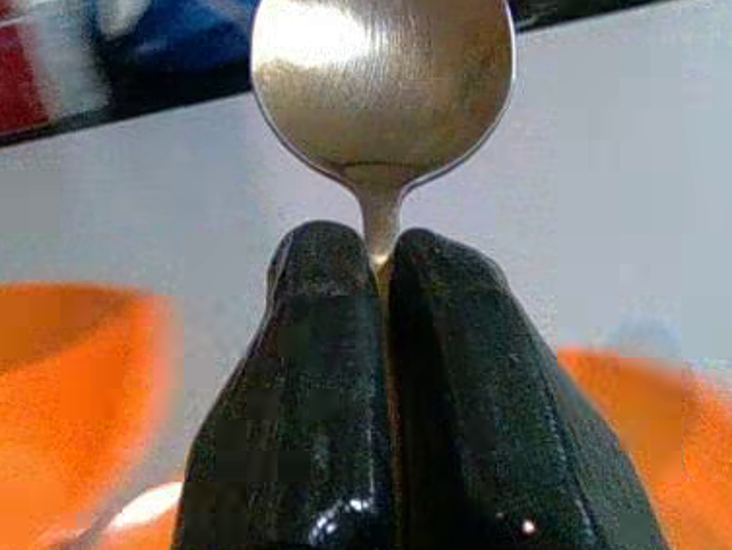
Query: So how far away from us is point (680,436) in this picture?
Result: Approximately 27.7 cm
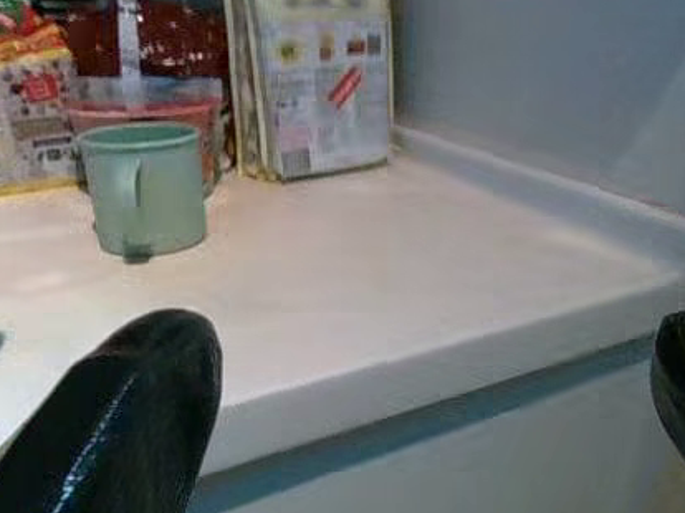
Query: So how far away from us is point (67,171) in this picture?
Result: Approximately 65.1 cm
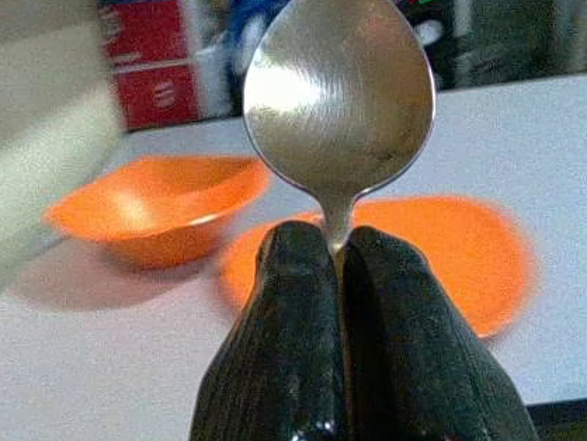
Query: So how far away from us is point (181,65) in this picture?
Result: Approximately 94.3 cm
